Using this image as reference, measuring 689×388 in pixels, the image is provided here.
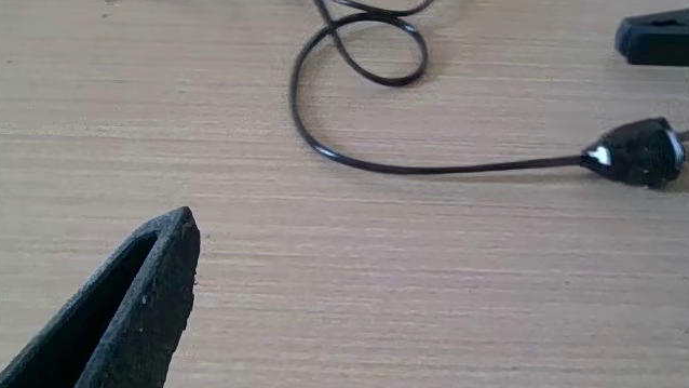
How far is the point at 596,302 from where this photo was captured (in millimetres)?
294

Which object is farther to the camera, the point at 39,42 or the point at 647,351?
the point at 39,42

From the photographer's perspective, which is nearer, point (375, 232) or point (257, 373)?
point (257, 373)

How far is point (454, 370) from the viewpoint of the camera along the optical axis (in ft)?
0.901

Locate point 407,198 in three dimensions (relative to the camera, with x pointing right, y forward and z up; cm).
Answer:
(3.1, 34.0, -0.2)

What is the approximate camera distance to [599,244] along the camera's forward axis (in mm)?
316

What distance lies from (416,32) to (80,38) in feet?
0.654

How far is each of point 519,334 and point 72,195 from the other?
0.221 metres

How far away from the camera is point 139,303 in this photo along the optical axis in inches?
3.68

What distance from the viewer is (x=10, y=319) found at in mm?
301

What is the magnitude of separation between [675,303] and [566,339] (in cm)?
5.5

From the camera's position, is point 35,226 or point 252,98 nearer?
point 35,226

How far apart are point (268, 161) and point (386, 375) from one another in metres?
0.135

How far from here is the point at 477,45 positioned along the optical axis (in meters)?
0.421

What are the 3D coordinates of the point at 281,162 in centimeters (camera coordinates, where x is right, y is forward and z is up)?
(-3.1, 35.9, 1.5)

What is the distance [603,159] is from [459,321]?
110mm

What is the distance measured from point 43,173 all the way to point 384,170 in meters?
0.168

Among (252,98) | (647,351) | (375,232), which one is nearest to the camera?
(647,351)

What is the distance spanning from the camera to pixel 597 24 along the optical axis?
16.98 inches

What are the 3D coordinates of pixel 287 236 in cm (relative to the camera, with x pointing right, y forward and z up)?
(-2.6, 32.6, -2.0)

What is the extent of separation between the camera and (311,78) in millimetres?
404

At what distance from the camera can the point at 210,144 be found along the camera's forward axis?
0.371 meters

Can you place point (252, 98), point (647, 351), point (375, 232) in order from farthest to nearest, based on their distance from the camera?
point (252, 98) → point (375, 232) → point (647, 351)
